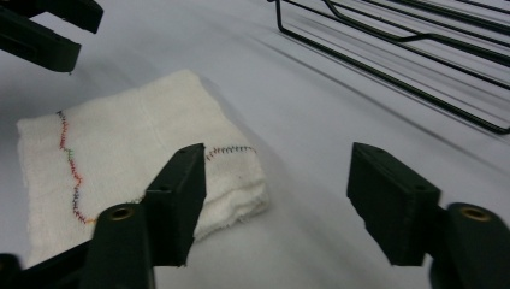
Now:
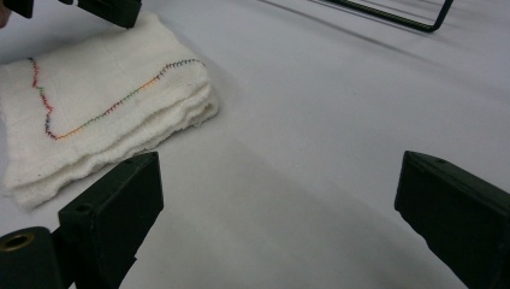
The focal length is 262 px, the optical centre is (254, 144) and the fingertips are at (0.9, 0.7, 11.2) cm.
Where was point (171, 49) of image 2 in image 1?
[218, 128]
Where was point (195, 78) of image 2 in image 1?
[248, 171]
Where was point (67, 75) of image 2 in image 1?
[100, 139]
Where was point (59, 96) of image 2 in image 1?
[90, 166]
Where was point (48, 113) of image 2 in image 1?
[77, 186]
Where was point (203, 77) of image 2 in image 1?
[259, 175]
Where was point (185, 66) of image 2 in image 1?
[236, 154]
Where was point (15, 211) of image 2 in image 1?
out of view
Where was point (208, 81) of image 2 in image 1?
[263, 179]
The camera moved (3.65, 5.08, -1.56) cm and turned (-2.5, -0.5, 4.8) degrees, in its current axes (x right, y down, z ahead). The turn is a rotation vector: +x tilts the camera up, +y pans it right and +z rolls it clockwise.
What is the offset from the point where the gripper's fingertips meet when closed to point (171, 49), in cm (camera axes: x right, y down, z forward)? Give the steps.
Same point in image 1: (218, 128)
Lens distortion: small
With the camera's turn undone = (218, 128) rotated by (2.5, 0.5, -4.8) degrees = (219, 120)
Parallax in y = 120 - 49 = 71 px
Pixels from centre = 120 - 144 = -24 px
Depth = (focal length · move down - pixels from centre · move ahead) / parallax = (262 · 5.08 - (-24) · (-1.56)) / 71 = (1330.96 - 37.44) / 71 = 1293.52 / 71 = 18.2 cm
Right of the camera = (x - centre x) · depth / focal length = (171 - 254) · 18.2 / 262 = -5.8 cm
Down from the camera = (y - centre y) · depth / focal length = (49 - 144) · 18.2 / 262 = -6.6 cm
From the fingertips = (right, down, depth) - fingertips = (-5.8, -6.6, 18.2) - (0.9, 0.7, 11.2) = (-6.7, -7.3, 7.0) cm
Between the fingers? no
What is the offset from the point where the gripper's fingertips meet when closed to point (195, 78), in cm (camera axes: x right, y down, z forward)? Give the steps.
Same point in image 1: (248, 171)
Lens distortion: small
With the camera's turn undone = (248, 171) rotated by (2.5, 0.5, -4.8) degrees = (252, 160)
Parallax in y = 160 - 78 = 82 px
Pixels from centre = 160 - 144 = 16 px
Depth = (focal length · move down - pixels from centre · move ahead) / parallax = (262 · 5.08 - 16 · (-1.56)) / 82 = (1330.96 - (-24.96)) / 82 = 1355.92 / 82 = 16.5 cm
Right of the camera = (x - centre x) · depth / focal length = (195 - 254) · 16.5 / 262 = -3.7 cm
Down from the camera = (y - centre y) · depth / focal length = (78 - 144) · 16.5 / 262 = -4.2 cm
From the fingertips = (right, down, depth) - fingertips = (-3.7, -4.2, 16.5) - (0.9, 0.7, 11.2) = (-4.6, -4.9, 5.3) cm
Between the fingers? no
